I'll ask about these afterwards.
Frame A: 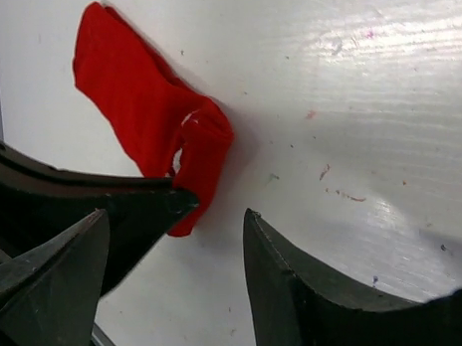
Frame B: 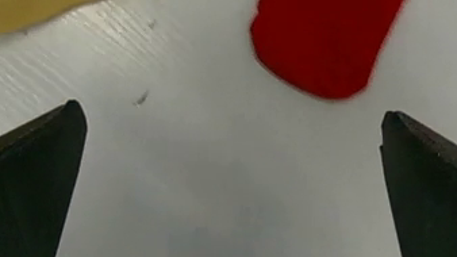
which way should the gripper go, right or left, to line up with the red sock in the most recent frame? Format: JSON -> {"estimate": "right"}
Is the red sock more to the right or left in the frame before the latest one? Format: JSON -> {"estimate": "left"}
